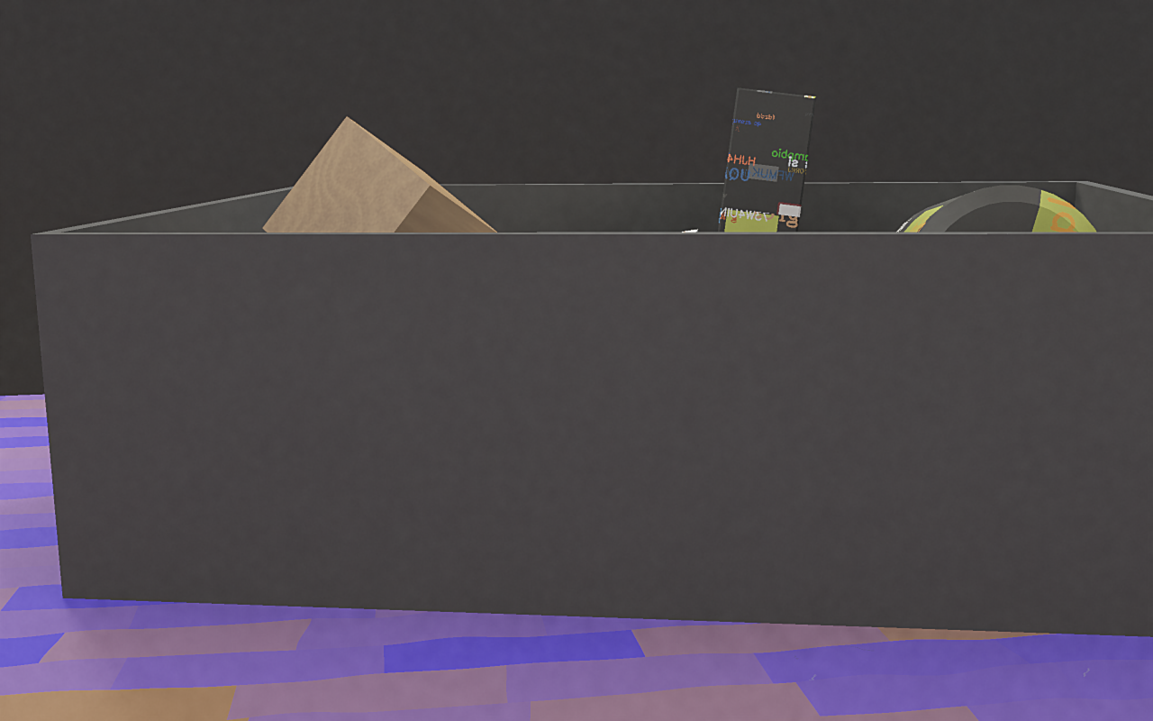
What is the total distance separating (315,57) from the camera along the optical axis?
1.076 meters

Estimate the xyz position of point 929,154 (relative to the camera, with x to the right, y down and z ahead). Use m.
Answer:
(0.303, -0.177, 1.152)

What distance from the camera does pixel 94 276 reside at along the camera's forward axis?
42.0 centimetres

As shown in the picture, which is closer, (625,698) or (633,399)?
(625,698)

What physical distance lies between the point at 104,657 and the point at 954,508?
0.255 meters

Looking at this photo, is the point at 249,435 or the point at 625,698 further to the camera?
the point at 249,435

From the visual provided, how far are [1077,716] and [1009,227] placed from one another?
0.181m

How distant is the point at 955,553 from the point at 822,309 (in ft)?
0.276

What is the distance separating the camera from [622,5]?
1097mm

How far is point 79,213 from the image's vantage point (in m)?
1.076

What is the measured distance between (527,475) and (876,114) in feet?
2.663

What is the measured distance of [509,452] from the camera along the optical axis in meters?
0.414

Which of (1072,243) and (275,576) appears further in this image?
(275,576)

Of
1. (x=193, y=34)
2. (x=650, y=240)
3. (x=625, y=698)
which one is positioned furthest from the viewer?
(x=193, y=34)

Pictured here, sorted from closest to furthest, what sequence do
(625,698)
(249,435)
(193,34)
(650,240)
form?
(625,698)
(650,240)
(249,435)
(193,34)

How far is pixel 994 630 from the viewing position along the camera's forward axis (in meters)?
0.405

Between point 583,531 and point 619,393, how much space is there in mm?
45

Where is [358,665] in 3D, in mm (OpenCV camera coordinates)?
(-63, 88, 386)

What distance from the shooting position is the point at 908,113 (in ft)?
3.749

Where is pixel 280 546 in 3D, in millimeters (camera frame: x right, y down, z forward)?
(-95, 60, 429)

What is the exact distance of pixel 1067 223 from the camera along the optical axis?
461 millimetres

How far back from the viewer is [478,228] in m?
0.472

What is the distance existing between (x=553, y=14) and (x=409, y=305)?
0.733 metres
